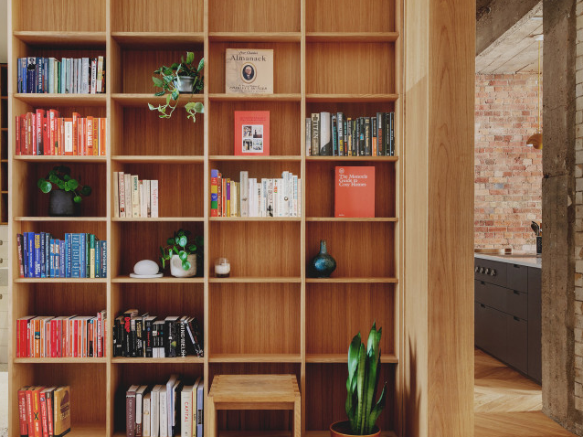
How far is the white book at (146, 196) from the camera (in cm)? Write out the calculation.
Edge pixels: (145, 179), (145, 217)
True span ≈ 21.3 cm
Span in the image = 217 - 179 = 38 px
Focal length ≈ 580 px
Distance from the camera = focal length × true span / span in the image = 580 × 21.3 / 38 = 325.1 cm
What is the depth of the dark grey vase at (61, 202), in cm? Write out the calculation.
Edge pixels: (48, 204), (77, 204)
True span ≈ 16.0 cm
Span in the image = 77 - 48 = 29 px
Distance from the camera = focal length × true span / span in the image = 580 × 16.0 / 29 = 320.0 cm
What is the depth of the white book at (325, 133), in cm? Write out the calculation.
Edge pixels: (326, 111), (325, 155)
True span ≈ 24.7 cm
Span in the image = √((326 - 325)² + (155 - 111)²) = 44 px
Distance from the camera = focal length × true span / span in the image = 580 × 24.7 / 44 = 325.6 cm
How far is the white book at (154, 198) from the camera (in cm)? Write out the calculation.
Edge pixels: (153, 179), (153, 217)
True span ≈ 21.2 cm
Span in the image = 217 - 179 = 38 px
Distance from the camera = focal length × true span / span in the image = 580 × 21.2 / 38 = 323.6 cm
